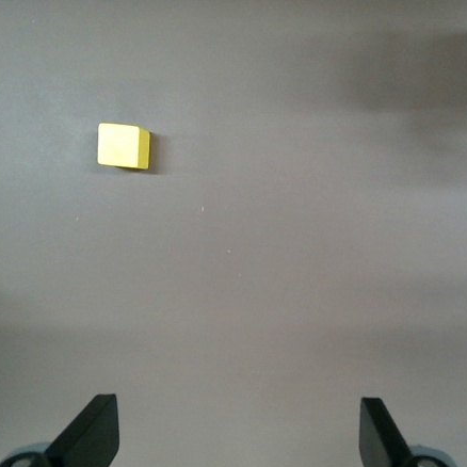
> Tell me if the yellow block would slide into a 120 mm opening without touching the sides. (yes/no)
yes
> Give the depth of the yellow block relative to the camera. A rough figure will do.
496 mm
